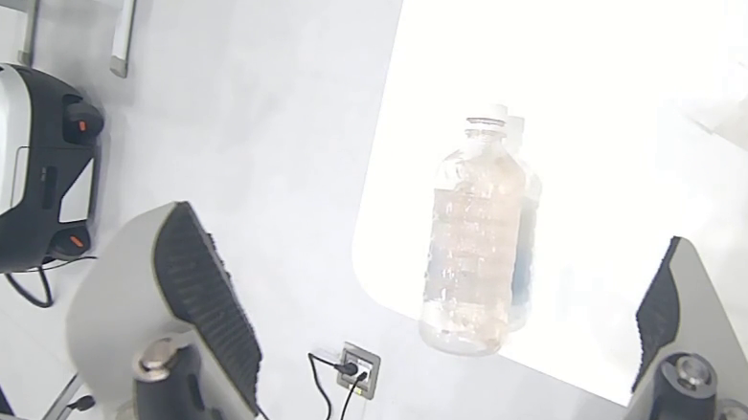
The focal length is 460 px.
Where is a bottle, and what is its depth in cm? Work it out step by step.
Position in the image: (479, 181)
Edge pixels: (461, 353), (488, 107)
Span in pixels = sqrt((488 - 461)**2 + (353 - 107)**2) = 247 px
Physical span ~ 18.8 cm
Depth = focal length * physical span / span in pixels = 460 * 18.8 / 247 = 35.0 cm
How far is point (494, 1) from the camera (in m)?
0.360
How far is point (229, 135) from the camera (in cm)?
132.6
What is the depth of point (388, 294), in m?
0.412
